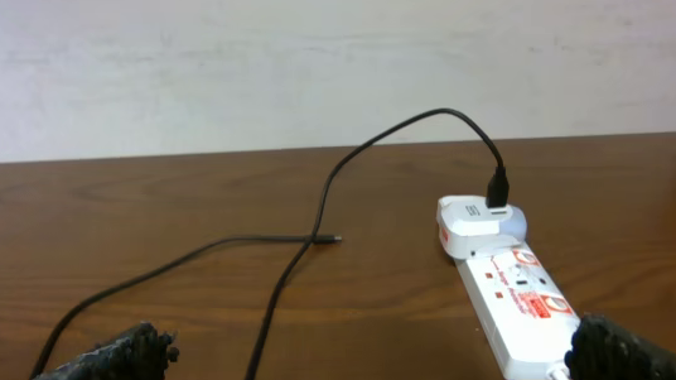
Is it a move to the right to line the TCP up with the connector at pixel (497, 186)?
Yes

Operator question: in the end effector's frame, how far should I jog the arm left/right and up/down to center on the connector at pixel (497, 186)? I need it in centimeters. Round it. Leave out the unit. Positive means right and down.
(12, 5)

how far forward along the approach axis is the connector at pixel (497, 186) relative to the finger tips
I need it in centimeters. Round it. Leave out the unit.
25

